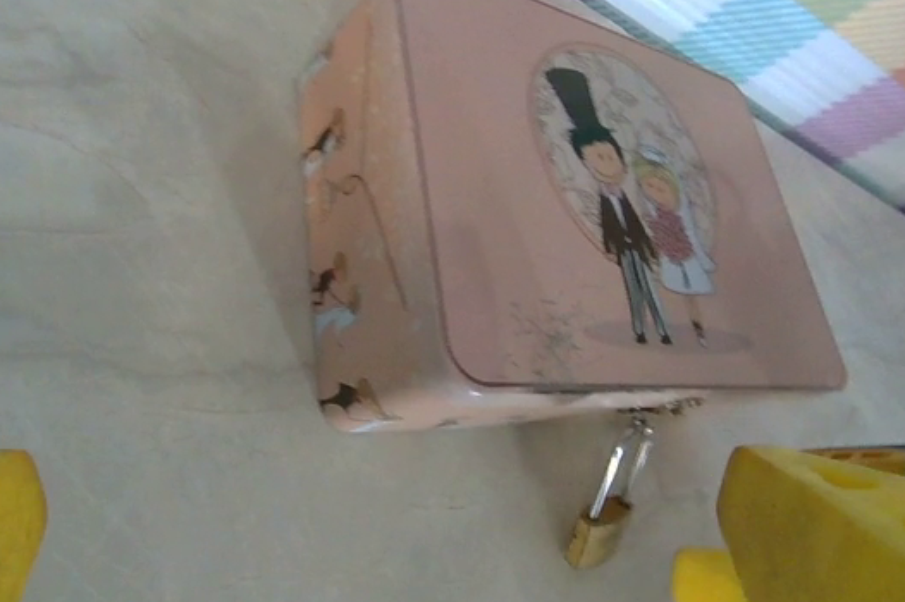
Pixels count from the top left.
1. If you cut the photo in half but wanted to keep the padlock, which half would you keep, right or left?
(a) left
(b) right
b
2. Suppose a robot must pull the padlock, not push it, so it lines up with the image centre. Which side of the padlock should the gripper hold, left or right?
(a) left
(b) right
a
